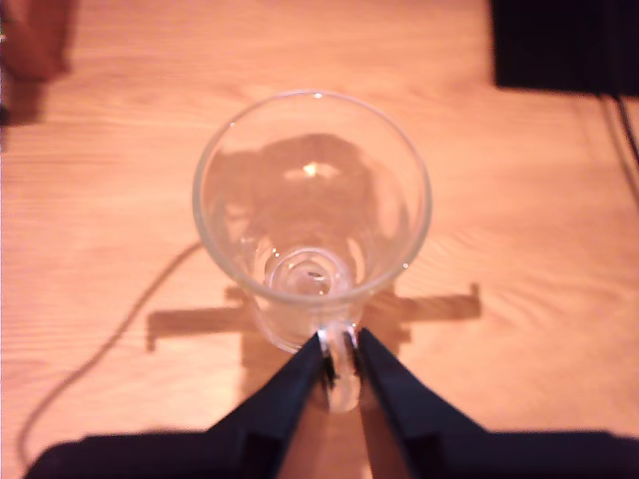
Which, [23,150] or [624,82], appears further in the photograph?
[624,82]

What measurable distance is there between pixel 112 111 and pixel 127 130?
0.056 ft

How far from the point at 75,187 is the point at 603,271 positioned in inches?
13.17

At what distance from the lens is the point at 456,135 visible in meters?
0.307

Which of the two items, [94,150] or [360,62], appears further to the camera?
[360,62]

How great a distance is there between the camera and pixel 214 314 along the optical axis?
264mm

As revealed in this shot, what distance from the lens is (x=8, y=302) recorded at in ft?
0.842

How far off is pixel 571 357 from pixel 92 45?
0.368 metres

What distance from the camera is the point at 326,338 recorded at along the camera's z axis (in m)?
0.119

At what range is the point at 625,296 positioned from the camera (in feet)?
0.944

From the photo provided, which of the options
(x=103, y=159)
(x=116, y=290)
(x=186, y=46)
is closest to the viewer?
(x=116, y=290)

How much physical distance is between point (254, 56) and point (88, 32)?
112 mm

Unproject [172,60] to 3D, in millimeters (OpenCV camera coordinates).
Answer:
(-107, -127, 305)

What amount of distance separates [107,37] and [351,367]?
301 millimetres

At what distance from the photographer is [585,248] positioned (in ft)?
0.964

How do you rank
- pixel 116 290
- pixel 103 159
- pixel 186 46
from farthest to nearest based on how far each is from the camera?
pixel 186 46
pixel 103 159
pixel 116 290

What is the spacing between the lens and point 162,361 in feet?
0.837

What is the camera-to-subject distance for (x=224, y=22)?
1.038ft

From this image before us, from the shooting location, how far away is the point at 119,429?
0.803 ft

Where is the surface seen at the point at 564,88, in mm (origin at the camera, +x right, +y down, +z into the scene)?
(164, -113, 319)

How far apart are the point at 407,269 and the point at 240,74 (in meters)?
0.173

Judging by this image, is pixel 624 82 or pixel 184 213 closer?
pixel 184 213

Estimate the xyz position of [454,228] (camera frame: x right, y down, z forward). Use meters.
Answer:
(0.079, -0.014, 0.290)
